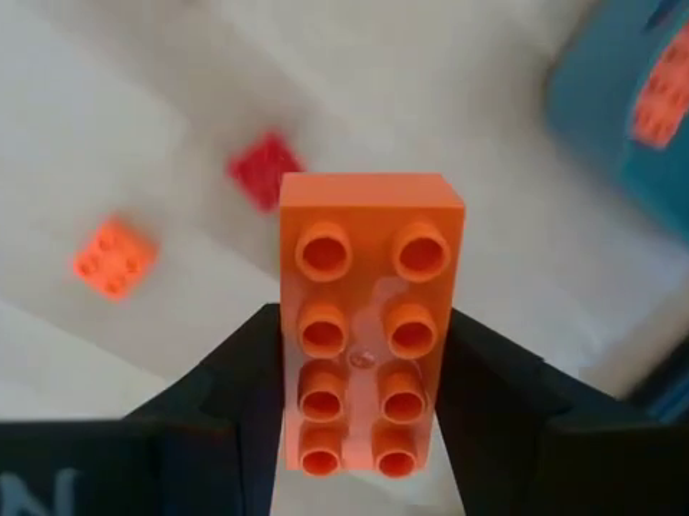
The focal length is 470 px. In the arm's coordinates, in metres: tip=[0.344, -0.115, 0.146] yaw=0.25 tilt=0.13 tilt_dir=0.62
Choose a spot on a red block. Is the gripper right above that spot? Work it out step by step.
Red block: pixel (260, 166)
Spot straight below the gripper: (346, 335)
Offset right in the picture ~ -0.015 m
Offset up in the picture ~ 0.022 m
Picture right, in the arm's axes = (cos(yaw), sin(yaw)) = (cos(0.25), sin(0.25)) = (0.969, 0.247)
Picture up, in the arm's axes = (-sin(yaw), cos(yaw)) = (-0.247, 0.969)
Move = offset right * picture right + offset up * picture up = -0.015 * (0.969, 0.247) + 0.022 * (-0.247, 0.969) = (-0.020, 0.018) m
New position = tip + move = (0.344, -0.115) + (-0.020, 0.018) = (0.324, -0.097) m
Length of the move = sqrt((-0.020)**2 + 0.018**2) = 0.027 m
Lined up (within 0.02 m)? 0.027 >= 0.02, so no
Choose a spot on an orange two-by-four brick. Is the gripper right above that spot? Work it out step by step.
Orange two-by-four brick: pixel (371, 224)
Spot straight below the gripper: (346, 335)
Offset right in the picture ~ -0.002 m
Offset up in the picture ~ 0.032 m
Picture right, in the arm's axes = (cos(yaw), sin(yaw)) = (cos(0.25), sin(0.25)) = (0.969, 0.247)
Picture up, in the arm's axes = (-sin(yaw), cos(yaw)) = (-0.247, 0.969)
Move = offset right * picture right + offset up * picture up = -0.002 * (0.969, 0.247) + 0.032 * (-0.247, 0.969) = (-0.010, 0.031) m
New position = tip + move = (0.344, -0.115) + (-0.010, 0.031) = (0.334, -0.084) m
Length of the move = sqrt((-0.010)**2 + 0.031**2) = 0.033 m
Lined up (within 0.02 m)? 0.033 >= 0.02, so no
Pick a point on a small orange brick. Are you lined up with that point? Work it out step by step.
Small orange brick: pixel (116, 260)
Spot straight below the gripper: (346, 335)
Offset right in the picture ~ -0.089 m
Offset up in the picture ~ -0.025 m, ignoring height (the point only appears above the landing spot because of the viewpoint)
Picture right, in the arm's axes = (cos(yaw), sin(yaw)) = (cos(0.25), sin(0.25)) = (0.969, 0.247)
Picture up, in the arm's axes = (-sin(yaw), cos(yaw)) = (-0.247, 0.969)
Move = offset right * picture right + offset up * picture up = -0.089 * (0.969, 0.247) + (-0.025) * (-0.247, 0.969) = (-0.080, -0.046) m
New position = tip + move = (0.344, -0.115) + (-0.080, -0.046) = (0.264, -0.161) m
Length of the move = sqrt((-0.080)**2 + (-0.046)**2) = 0.092 m
Lined up (within 0.02 m)? 0.092 >= 0.02, so no
